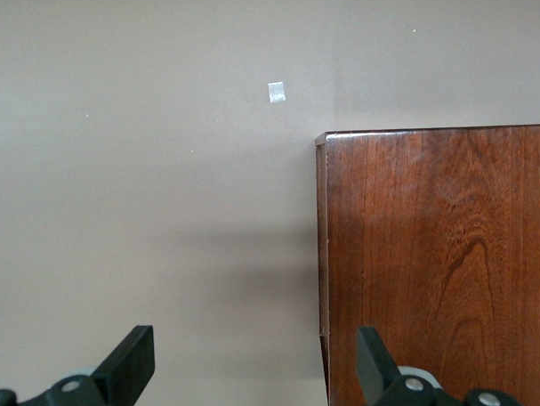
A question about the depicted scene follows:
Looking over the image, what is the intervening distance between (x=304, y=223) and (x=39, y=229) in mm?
457

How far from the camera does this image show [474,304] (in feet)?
1.184

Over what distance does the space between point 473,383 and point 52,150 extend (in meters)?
0.687

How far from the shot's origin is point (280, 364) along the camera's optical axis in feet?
1.992

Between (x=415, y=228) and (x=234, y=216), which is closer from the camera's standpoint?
(x=415, y=228)

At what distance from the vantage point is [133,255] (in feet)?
1.952

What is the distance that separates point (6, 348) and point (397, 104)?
2.643ft

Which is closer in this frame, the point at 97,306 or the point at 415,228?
the point at 415,228

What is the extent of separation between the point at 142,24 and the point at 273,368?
611mm

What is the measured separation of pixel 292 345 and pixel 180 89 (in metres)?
0.470

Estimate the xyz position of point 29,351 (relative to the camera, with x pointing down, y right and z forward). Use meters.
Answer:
(0.271, -0.438, 0.633)

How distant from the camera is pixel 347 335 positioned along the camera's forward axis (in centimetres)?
37.5

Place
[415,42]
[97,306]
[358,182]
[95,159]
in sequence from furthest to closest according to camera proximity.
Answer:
[97,306] → [95,159] → [415,42] → [358,182]

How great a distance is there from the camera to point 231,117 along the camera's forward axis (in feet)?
1.810

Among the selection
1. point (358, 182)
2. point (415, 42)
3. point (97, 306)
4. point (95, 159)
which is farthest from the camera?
point (97, 306)

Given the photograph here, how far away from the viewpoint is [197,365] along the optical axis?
61.6 cm

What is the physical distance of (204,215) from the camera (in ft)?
1.893

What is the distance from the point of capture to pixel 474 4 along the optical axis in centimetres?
50.5

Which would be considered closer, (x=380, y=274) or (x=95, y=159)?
(x=380, y=274)

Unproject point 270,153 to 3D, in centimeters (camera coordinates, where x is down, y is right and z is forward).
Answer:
(-7.9, 0.2, 55.6)

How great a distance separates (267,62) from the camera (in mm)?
536

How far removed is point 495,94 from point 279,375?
585 mm

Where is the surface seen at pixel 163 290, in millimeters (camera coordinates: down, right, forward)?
(152, -185, 600)
